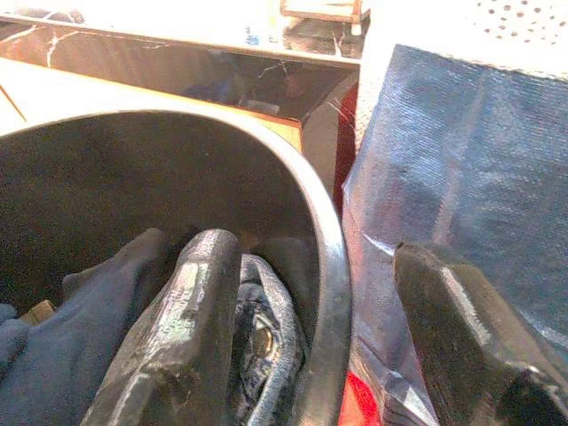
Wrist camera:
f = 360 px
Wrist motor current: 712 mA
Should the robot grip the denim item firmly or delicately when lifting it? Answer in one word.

Firmly

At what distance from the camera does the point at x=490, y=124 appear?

Roughly 25.6 cm.

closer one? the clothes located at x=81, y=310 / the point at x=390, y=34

The nearer one is the clothes located at x=81, y=310.

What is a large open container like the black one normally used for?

Holding or carrying things

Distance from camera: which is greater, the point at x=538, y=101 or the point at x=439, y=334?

the point at x=538, y=101

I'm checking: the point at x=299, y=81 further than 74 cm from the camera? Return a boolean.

false

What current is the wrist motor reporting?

The wrist motor current is 712 mA.

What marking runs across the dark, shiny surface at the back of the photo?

Pale, marble-like veins

